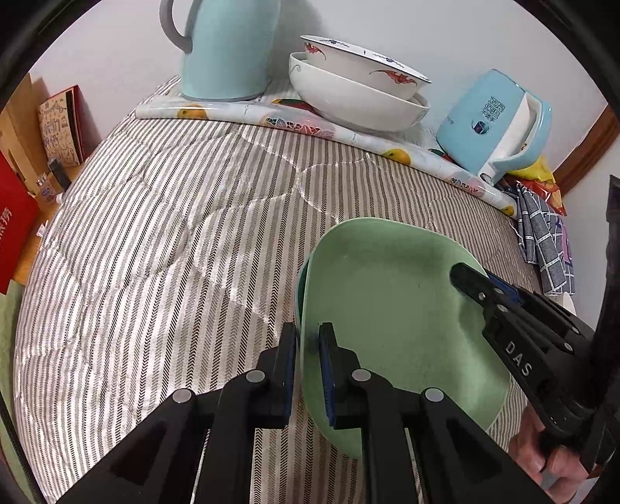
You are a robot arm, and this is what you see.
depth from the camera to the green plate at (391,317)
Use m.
0.157 meters, roughly.
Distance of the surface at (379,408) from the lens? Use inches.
Around 2.4 inches.
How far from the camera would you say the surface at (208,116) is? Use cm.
Roughly 21.3 centimeters from the viewpoint.
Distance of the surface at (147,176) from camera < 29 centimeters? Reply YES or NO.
YES
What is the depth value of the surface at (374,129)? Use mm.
The surface at (374,129) sits about 239 millimeters away.
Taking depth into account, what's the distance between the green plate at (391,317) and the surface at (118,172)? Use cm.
Approximately 28.1 centimeters.
